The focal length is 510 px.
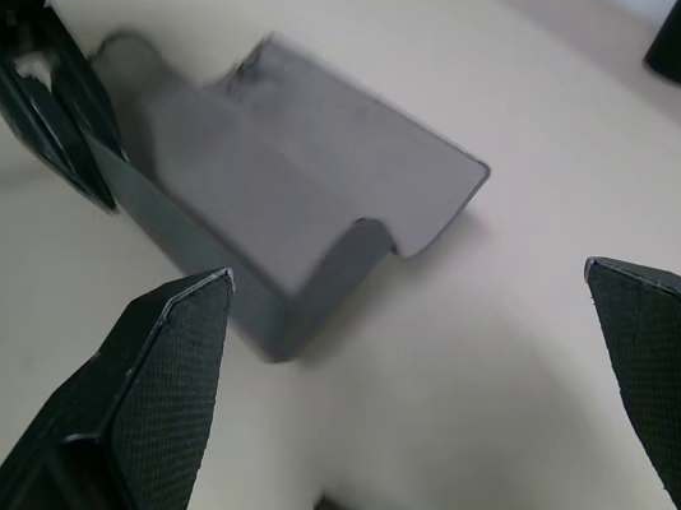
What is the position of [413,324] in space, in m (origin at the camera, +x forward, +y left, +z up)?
(0.211, -0.031, -0.029)

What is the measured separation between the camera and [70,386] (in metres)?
0.063

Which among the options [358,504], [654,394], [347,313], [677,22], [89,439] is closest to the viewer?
[89,439]

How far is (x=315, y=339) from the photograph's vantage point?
198mm

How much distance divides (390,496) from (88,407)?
0.430 ft

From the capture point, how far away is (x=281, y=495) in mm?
159

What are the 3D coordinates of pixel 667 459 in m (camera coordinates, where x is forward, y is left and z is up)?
(0.073, -0.049, -0.031)

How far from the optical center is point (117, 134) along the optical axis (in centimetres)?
20.5

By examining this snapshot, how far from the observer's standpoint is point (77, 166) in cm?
19.6

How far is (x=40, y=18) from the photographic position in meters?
0.201

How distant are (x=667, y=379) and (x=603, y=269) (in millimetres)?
26

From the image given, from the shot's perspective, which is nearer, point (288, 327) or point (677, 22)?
point (288, 327)

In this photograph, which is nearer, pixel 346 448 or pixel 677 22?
pixel 346 448

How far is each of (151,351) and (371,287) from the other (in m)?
0.155

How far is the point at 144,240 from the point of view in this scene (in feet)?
0.679

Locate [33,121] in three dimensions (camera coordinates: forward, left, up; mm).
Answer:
(189, 113, 49)

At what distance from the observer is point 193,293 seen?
0.273 ft

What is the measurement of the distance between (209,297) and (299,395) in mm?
103

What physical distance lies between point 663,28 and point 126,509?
0.565m

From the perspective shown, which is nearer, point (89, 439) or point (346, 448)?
point (89, 439)

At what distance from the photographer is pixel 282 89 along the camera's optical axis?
0.881 ft

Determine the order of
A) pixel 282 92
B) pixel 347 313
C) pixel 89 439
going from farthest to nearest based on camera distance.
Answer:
1. pixel 282 92
2. pixel 347 313
3. pixel 89 439

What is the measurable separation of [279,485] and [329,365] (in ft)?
0.155
